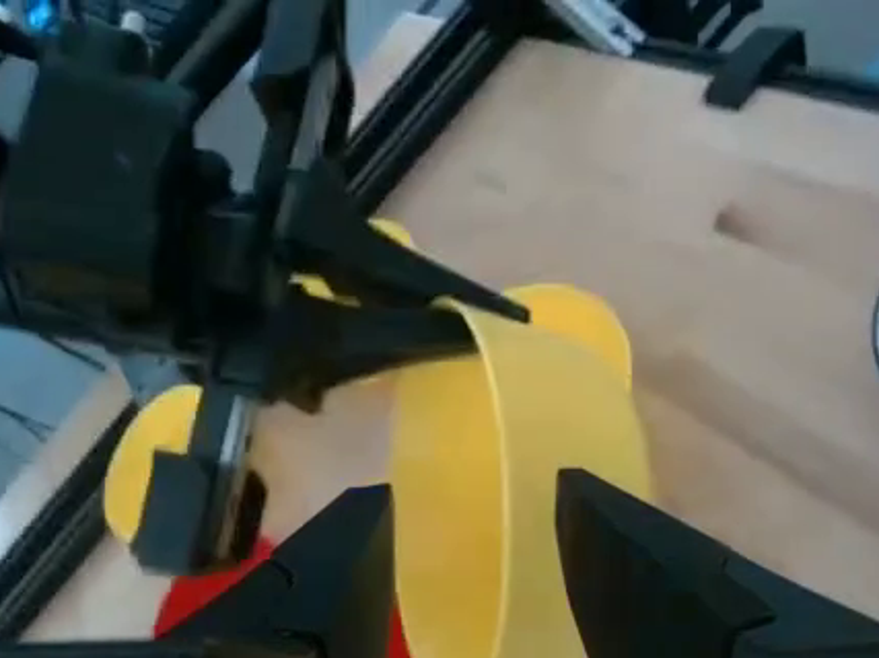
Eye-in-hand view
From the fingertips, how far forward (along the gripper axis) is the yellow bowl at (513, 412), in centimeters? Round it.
6 cm
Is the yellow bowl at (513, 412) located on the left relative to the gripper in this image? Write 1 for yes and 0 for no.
0
